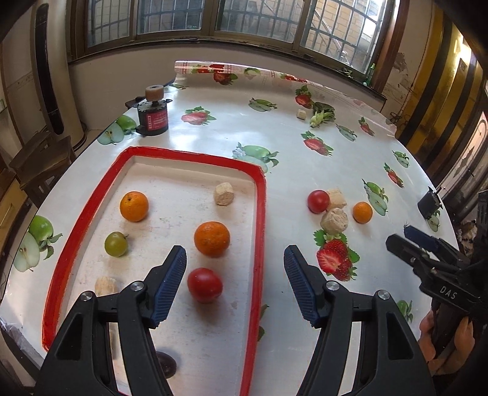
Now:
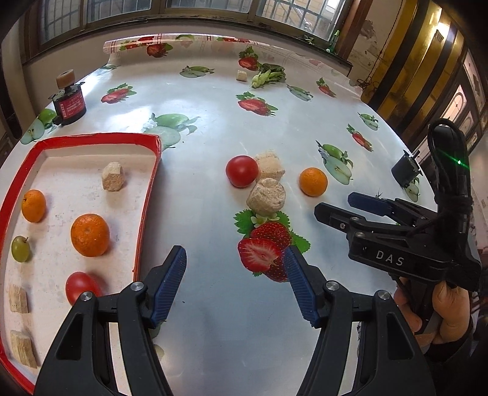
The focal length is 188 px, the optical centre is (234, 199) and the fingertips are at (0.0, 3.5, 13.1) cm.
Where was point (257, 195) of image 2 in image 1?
[332, 219]
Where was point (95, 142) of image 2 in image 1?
[198, 160]
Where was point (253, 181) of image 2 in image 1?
[325, 209]
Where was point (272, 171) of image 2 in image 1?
[338, 203]
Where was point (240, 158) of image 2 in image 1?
[318, 191]
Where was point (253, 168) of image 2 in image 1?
[327, 200]
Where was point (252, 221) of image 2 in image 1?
[324, 238]
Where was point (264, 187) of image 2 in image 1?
[335, 214]
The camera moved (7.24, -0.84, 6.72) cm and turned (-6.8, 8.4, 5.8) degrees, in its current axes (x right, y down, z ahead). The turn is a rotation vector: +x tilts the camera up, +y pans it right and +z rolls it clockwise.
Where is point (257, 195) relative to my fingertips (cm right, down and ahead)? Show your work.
Match in image 1: (332, 219)
Lens distortion: too large to triangulate
Estimated depth ≈ 16.8 cm
Right of the camera = (x − centre x) × depth ÷ focal length = (257 − 234) × 16.8 ÷ 188 = 2.1 cm
Down from the camera = (y − centre y) × depth ÷ focal length = (195 − 199) × 16.8 ÷ 188 = -0.4 cm
From the fingertips = (right, down, depth) − fingertips = (2.1, -0.4, 16.8) − (0.0, 3.5, 13.1) = (2.1, -3.9, 3.7) cm
If I closed now, would that point be between the fingertips? no
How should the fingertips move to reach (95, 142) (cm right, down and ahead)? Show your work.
Match in image 1: (198, 160)
Lens distortion: too large to triangulate
Estimated depth ≈ 17.0 cm
Right of the camera ≈ -16.5 cm
Down from the camera ≈ -6.9 cm
From the fingertips = (right, down, depth) − fingertips = (-16.5, -6.9, 17.0) − (0.0, 3.5, 13.1) = (-16.5, -10.4, 3.9) cm
If I closed now, would that point be between the fingertips? no
